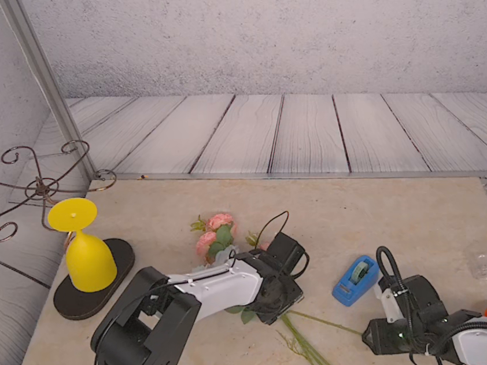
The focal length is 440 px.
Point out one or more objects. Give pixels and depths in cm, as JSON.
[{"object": "wrought iron scroll stand", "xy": [42, 188], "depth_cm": 77.4}, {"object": "yellow plastic goblet", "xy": [89, 263], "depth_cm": 77.0}]
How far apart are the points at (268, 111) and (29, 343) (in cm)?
76.0
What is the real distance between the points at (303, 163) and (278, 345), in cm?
53.7
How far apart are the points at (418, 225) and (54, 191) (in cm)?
84.1
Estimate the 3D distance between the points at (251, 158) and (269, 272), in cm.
58.0
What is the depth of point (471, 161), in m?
1.252
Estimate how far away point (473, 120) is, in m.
1.142
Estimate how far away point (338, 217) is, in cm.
114.8
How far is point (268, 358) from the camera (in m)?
0.895
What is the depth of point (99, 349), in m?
0.524
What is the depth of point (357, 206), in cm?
117.6
